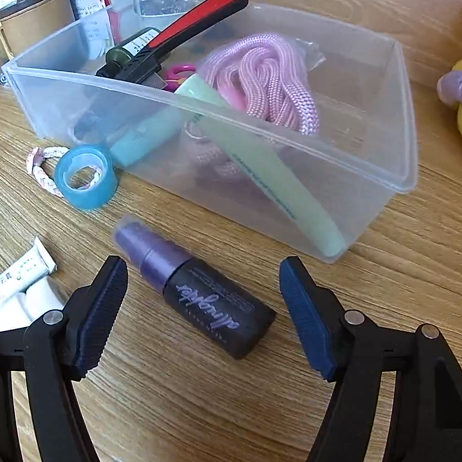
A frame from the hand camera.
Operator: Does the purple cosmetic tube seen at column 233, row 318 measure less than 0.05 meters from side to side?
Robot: yes
